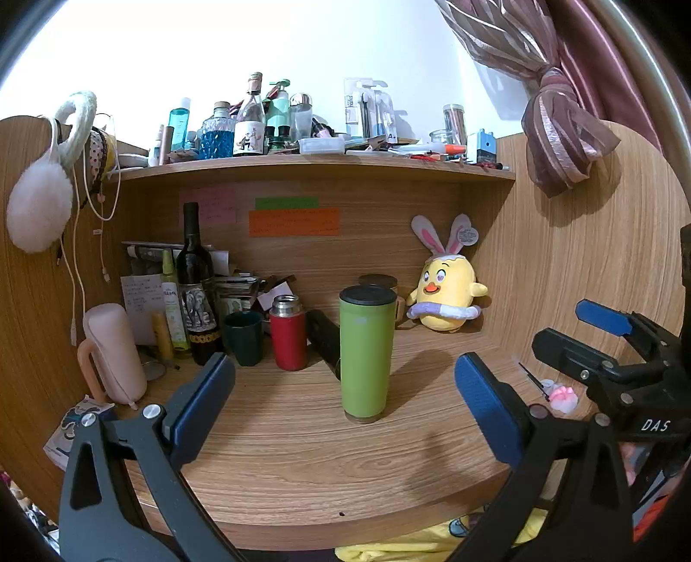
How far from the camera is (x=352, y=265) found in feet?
2.113

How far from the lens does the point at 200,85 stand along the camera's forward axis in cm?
46.2

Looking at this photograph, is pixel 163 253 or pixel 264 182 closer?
pixel 163 253

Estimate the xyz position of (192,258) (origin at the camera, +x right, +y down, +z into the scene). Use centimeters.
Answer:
(-25.9, -3.7, 39.7)

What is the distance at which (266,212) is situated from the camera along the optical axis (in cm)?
57.5

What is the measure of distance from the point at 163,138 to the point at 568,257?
28.12 inches

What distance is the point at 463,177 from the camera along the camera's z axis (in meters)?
0.478

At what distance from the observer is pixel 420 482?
223mm

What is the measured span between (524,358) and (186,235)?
67.2cm

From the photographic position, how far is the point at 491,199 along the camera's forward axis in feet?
1.677

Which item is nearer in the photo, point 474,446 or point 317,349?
point 474,446

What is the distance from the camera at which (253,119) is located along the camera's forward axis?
36.0 centimetres

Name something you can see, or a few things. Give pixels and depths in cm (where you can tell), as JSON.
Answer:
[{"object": "yellow plush chick", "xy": [447, 298], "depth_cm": 54.0}, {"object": "dark green mug", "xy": [244, 338], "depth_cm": 42.8}, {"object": "cluttered shelf", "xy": [320, 167], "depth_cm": 39.4}, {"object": "wooden desk", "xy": [302, 467], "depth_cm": 24.8}, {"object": "pink case", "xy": [115, 352]}, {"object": "red flask", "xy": [288, 332], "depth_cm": 42.6}]

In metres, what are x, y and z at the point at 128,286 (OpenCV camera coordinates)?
(-0.422, 0.013, 0.389)

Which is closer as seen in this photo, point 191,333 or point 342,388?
point 342,388

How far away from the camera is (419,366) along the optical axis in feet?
1.515

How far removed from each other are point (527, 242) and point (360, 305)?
0.376 metres

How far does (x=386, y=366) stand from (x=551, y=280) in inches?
13.16
